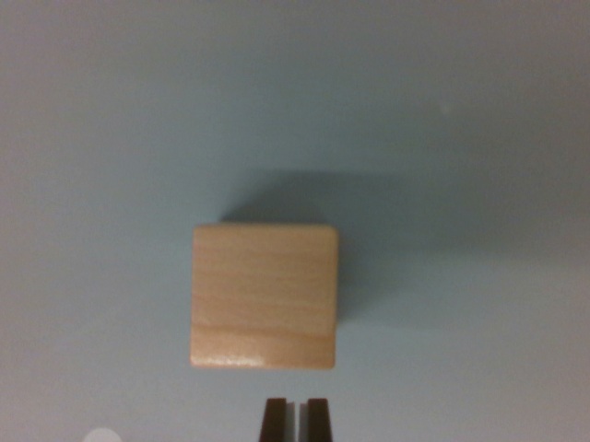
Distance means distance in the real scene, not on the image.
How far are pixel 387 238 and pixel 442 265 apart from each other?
0.023 meters

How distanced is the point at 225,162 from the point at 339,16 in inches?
2.68

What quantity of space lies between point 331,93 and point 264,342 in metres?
0.095

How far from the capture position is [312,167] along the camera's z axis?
8.29 inches

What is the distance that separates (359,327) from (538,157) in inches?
3.61

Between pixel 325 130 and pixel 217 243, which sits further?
pixel 325 130

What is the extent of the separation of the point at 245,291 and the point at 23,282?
0.321 feet

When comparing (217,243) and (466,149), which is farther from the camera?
(466,149)

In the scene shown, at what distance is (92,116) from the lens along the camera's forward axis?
0.210 metres

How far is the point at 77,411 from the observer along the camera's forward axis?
0.714 feet

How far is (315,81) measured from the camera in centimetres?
20.9

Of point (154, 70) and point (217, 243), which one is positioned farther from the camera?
point (154, 70)

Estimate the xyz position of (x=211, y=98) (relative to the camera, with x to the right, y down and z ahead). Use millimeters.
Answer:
(-32, -48, 210)

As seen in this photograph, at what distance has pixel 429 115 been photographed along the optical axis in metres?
0.209

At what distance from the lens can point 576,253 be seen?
0.210m

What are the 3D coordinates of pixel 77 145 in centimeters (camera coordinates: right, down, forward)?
(-8.2, -3.0, 21.1)

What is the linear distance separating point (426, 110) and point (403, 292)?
0.068 metres

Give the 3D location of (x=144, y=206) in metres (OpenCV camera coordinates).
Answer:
(-0.058, -0.008, 0.212)

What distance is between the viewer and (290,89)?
0.685ft

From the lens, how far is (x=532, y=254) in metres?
0.211

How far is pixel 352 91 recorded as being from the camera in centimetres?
20.9
